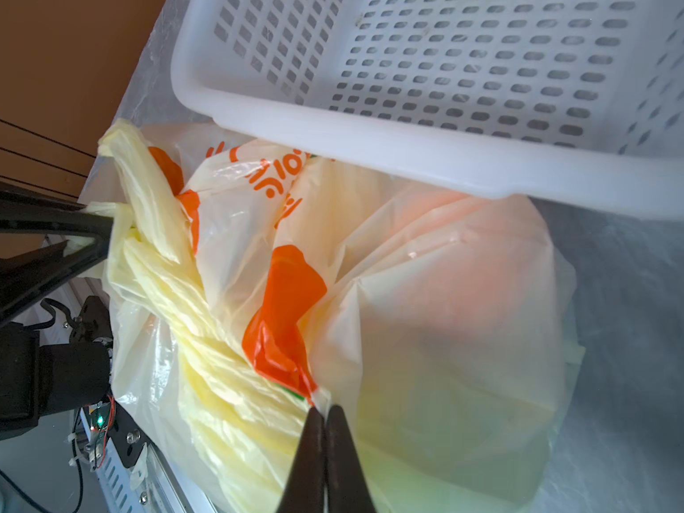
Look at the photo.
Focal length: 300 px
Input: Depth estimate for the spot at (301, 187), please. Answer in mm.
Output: about 130 mm
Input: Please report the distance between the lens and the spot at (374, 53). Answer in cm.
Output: about 23.4 cm
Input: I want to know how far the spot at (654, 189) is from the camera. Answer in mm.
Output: about 73 mm
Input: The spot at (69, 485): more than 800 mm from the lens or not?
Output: nope
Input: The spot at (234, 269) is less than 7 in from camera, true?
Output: yep
